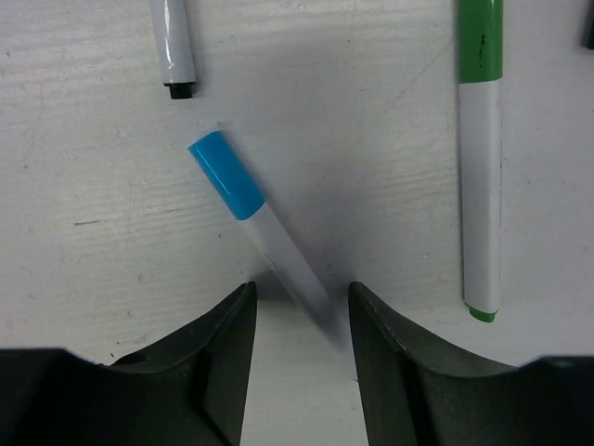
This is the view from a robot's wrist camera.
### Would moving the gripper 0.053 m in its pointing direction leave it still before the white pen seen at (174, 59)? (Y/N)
N

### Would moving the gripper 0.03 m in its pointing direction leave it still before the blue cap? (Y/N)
N

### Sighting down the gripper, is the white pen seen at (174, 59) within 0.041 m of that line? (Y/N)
N

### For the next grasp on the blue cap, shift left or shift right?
left

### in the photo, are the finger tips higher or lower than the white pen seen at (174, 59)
lower

